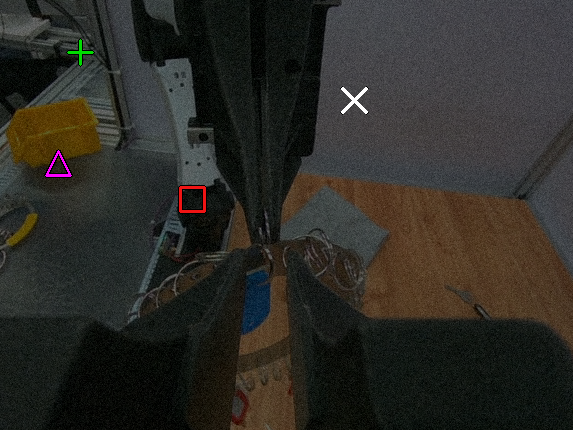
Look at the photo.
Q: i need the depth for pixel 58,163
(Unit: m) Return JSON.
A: {"answer_m": 0.784}
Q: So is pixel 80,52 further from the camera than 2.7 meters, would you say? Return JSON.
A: {"answer": false}
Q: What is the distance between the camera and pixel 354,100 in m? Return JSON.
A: {"answer_m": 0.796}
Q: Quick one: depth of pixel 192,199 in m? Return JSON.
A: {"answer_m": 0.559}
